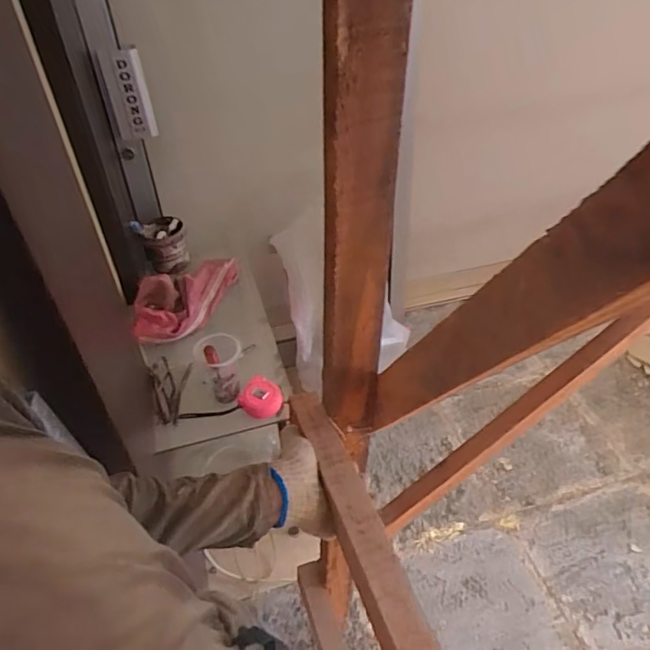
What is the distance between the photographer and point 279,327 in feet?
6.938

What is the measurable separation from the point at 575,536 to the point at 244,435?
1.126 metres

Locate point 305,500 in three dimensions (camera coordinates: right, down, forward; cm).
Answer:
(-2.0, 17.7, 50.7)

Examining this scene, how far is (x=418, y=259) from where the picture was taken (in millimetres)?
1854

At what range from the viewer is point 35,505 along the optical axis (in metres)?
0.229

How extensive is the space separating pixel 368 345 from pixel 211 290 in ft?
2.828

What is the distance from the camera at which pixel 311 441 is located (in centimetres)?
57.9

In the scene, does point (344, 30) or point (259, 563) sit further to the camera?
point (259, 563)

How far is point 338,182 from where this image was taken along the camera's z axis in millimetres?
401

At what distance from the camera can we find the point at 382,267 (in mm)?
451

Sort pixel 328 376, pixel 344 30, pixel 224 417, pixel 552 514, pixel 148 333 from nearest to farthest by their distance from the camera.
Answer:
1. pixel 344 30
2. pixel 328 376
3. pixel 224 417
4. pixel 148 333
5. pixel 552 514

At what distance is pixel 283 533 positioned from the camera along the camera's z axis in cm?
152.5

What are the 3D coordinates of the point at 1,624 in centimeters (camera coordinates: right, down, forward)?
(-12.0, 11.1, 18.5)

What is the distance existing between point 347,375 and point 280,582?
45.43 inches

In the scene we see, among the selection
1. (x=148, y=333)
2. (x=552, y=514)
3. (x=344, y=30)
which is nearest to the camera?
(x=344, y=30)

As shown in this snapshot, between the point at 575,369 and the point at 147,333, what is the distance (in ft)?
3.116

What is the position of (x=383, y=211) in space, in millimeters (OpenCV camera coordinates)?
(50, -96, 424)

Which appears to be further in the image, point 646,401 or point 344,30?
point 646,401

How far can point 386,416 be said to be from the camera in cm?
56.6

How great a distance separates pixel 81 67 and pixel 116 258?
0.478 metres

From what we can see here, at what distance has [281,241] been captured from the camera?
1624 millimetres

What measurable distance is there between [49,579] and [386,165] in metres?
0.344

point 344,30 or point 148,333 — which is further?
point 148,333
